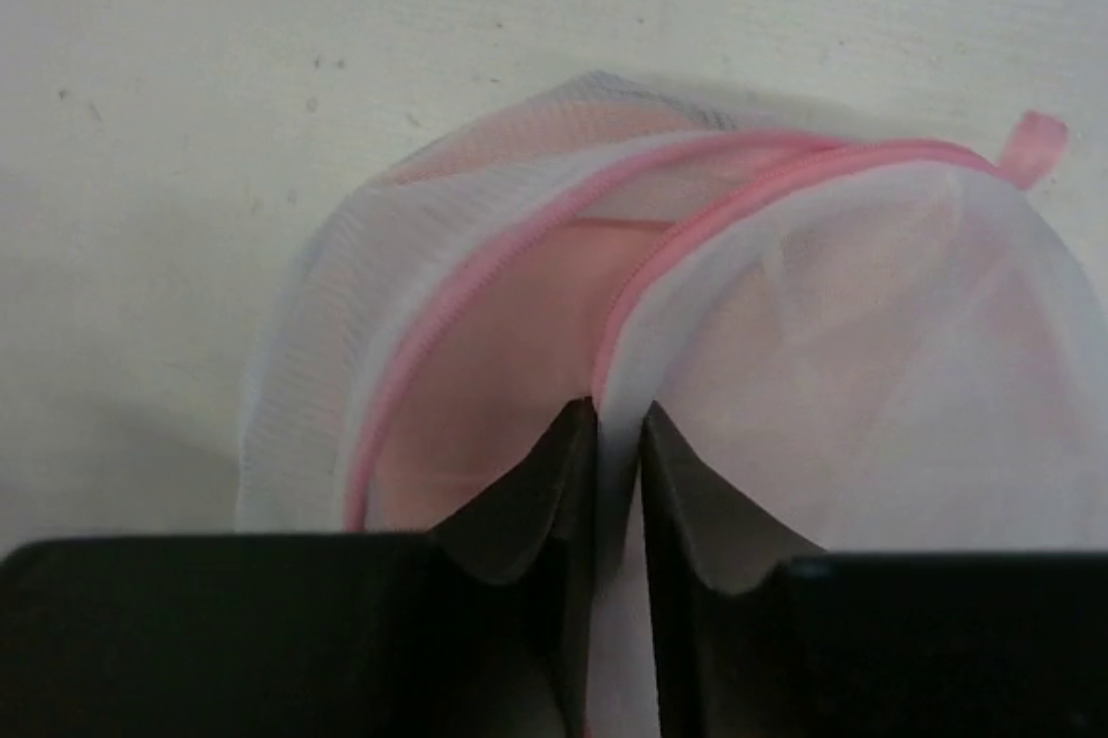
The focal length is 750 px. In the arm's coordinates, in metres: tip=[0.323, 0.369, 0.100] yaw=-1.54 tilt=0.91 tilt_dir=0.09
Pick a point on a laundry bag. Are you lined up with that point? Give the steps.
Laundry bag: at (858, 321)
Spot straight below the gripper: (615, 405)
Offset right in the image: about 0.065 m
Offset up in the image: about 0.018 m
Image right, in the arm's axes = (cos(yaw), sin(yaw)) = (cos(-1.54), sin(-1.54)) = (0.031, -1.000)
Image up, in the arm's axes = (-sin(yaw), cos(yaw)) = (1.000, 0.031)
Move = offset right * image right + offset up * image up = 0.065 * (0.031, -1.000) + 0.018 * (1.000, 0.031) = (0.020, -0.064) m
Goal = tip + move = (0.323, 0.369) + (0.020, -0.064) = (0.343, 0.305) m
Length of the move = sqrt(0.020^2 + (-0.064)^2) = 0.067 m
Lined up (within 0.02 m)? 0.067 >= 0.02, so no
